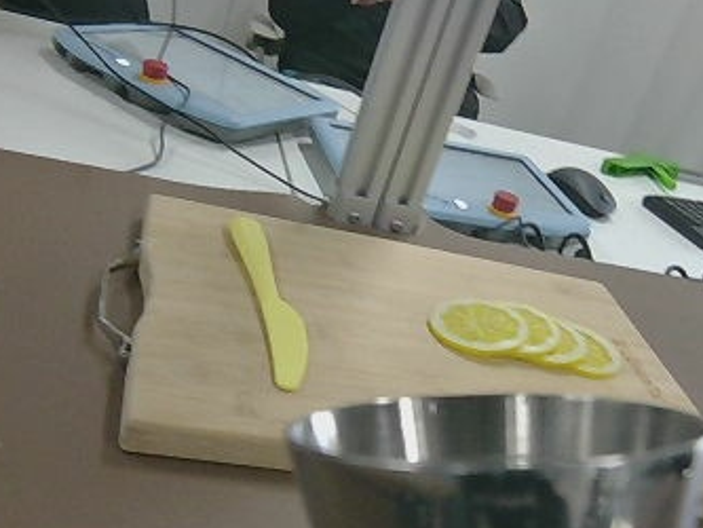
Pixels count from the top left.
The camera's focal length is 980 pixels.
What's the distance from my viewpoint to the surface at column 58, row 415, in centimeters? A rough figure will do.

44

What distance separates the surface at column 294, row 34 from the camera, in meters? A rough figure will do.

2.12

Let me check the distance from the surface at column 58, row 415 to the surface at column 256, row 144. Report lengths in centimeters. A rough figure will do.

70

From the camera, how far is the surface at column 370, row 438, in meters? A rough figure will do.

0.16

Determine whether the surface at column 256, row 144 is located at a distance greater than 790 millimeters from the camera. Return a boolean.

true

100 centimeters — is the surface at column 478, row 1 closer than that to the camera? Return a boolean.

true

